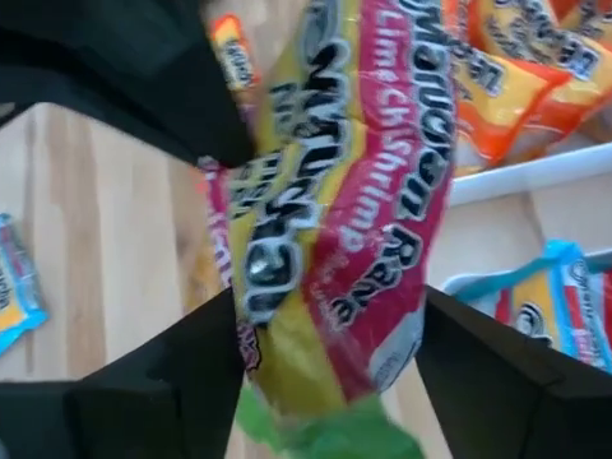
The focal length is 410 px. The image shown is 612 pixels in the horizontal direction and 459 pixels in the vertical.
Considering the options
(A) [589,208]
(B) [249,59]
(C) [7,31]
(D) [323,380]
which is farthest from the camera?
(B) [249,59]

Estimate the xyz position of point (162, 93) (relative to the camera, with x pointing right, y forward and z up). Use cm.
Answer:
(-3.9, 11.0, 3.7)

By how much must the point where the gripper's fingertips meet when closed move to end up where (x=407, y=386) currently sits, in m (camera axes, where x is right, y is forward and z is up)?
(0.069, 0.203, -0.100)

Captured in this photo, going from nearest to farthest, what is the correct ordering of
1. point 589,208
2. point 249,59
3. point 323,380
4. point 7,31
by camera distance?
point 323,380, point 7,31, point 589,208, point 249,59

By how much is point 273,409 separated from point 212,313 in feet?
0.07

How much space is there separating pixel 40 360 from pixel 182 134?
408 mm

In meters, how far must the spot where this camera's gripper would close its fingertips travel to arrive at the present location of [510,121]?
0.18

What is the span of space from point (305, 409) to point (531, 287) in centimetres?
17.9

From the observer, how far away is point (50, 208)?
1.481 feet

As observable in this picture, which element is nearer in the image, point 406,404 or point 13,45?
point 13,45

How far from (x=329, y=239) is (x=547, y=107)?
9.51 inches

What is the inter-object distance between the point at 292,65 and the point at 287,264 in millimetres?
49

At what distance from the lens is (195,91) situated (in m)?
0.12

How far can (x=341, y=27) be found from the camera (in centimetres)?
8.7

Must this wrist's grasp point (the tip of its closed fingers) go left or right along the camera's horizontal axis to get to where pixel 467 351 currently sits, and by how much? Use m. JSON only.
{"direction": "right", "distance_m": 0.023}

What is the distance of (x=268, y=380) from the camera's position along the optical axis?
0.08 meters

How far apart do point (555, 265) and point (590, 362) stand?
0.05 m

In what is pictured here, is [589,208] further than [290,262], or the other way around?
[589,208]

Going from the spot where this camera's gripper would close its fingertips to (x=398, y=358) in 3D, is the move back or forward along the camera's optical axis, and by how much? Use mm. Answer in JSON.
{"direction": "back", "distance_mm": 27}

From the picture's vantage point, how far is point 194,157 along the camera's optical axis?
0.404ft

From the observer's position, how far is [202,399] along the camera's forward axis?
0.228ft

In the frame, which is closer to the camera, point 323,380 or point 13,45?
point 323,380

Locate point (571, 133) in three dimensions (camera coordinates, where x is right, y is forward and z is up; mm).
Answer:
(168, 265, 61)

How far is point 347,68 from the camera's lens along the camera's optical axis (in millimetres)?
86

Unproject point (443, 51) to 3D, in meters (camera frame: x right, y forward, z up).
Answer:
(0.029, 0.088, 0.037)

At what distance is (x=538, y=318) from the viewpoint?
8.10 inches

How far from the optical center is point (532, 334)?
20.7 centimetres
